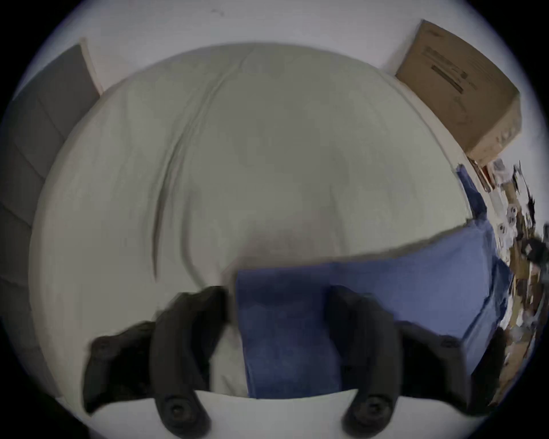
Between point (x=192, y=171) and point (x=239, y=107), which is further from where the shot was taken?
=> Point (x=239, y=107).
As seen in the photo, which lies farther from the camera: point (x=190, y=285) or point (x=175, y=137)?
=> Point (x=175, y=137).
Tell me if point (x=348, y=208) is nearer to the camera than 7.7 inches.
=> Yes.
